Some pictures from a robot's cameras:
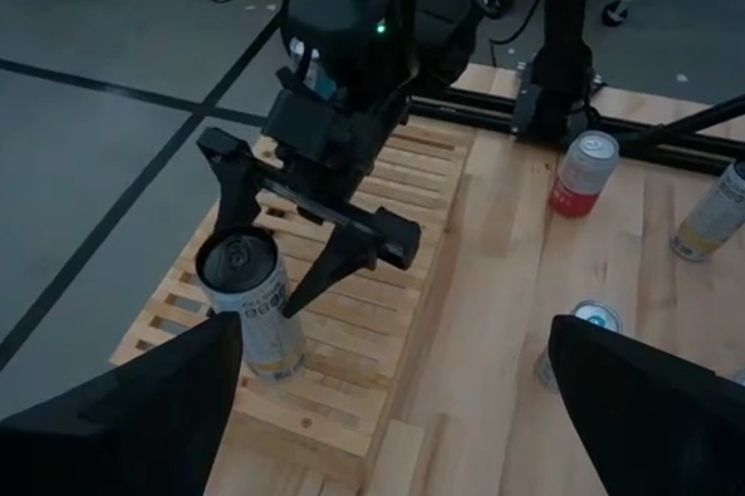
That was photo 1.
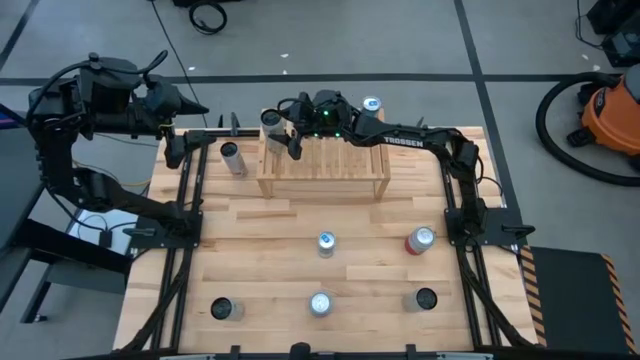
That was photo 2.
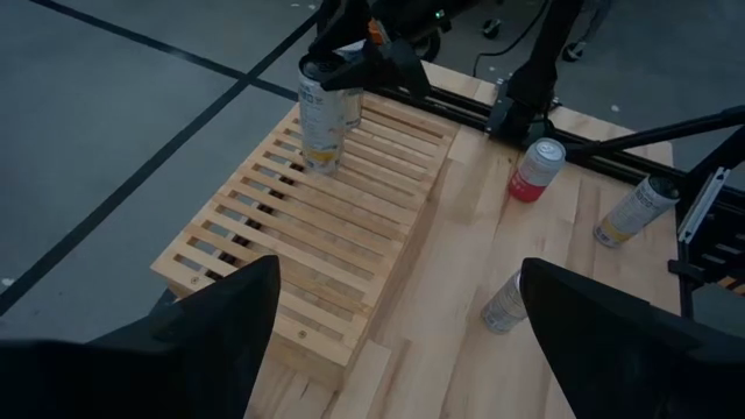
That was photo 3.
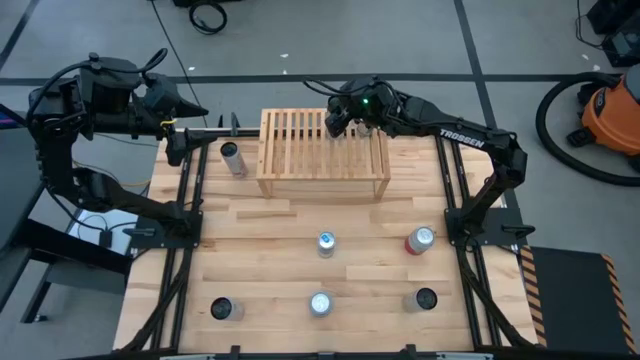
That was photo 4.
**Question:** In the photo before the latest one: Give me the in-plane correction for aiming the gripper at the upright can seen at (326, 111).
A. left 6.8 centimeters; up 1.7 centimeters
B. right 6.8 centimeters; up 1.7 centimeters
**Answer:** A

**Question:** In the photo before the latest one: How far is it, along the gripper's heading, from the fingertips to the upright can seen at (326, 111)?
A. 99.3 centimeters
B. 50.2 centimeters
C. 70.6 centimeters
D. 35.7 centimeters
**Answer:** D

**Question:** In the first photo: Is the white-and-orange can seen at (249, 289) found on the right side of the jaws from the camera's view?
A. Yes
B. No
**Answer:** B

